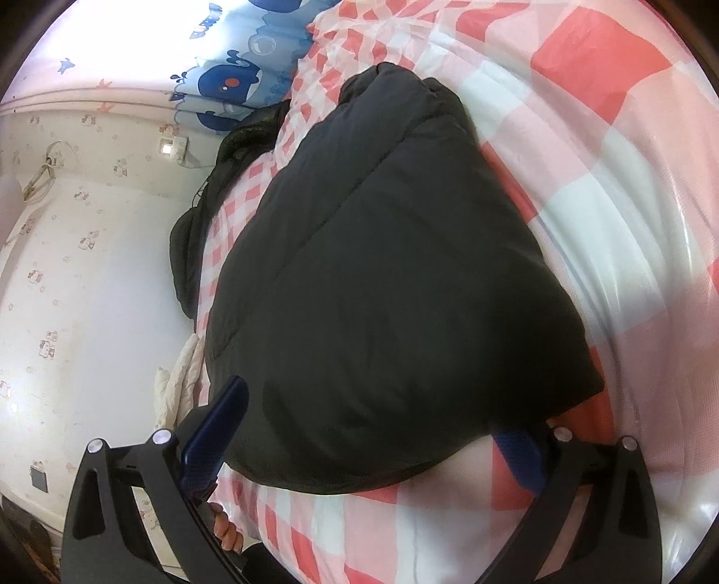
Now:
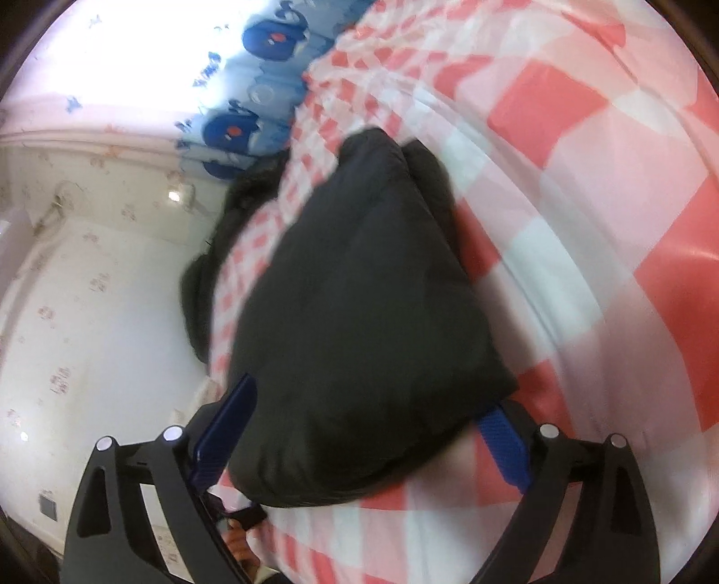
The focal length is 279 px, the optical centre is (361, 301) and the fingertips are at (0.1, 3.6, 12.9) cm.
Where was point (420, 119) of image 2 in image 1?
[435, 62]
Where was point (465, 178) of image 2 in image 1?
[489, 122]
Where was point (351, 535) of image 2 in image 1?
[332, 521]
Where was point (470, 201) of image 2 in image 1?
[496, 147]
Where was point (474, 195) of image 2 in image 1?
[501, 140]
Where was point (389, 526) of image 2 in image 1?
[380, 516]
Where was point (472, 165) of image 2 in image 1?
[499, 109]
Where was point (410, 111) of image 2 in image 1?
[423, 54]
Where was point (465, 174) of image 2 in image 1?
[489, 118]
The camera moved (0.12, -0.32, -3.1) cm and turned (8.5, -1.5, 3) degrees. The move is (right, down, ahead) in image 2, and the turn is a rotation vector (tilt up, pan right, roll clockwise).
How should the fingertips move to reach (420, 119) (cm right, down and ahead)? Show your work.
Match in image 1: (435, 62)
Lens distortion: too large to triangulate
Depth ≈ 21.0 cm
Right of the camera ≈ 5.3 cm
Down from the camera ≈ -16.5 cm
From the fingertips = (right, down, depth) - fingertips = (5.3, -16.5, 21.0) - (0.1, 3.6, 12.9) = (5.2, -20.1, 8.1) cm
Between the fingers? no
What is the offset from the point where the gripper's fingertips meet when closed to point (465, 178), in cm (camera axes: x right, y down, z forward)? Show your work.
Match in image 1: (489, 122)
Lens distortion: too large to triangulate
Depth ≈ 15.0 cm
Right of the camera ≈ 6.3 cm
Down from the camera ≈ -7.5 cm
From the fingertips = (right, down, depth) - fingertips = (6.3, -7.5, 15.0) - (0.1, 3.6, 12.9) = (6.2, -11.1, 2.1) cm
Between the fingers? no
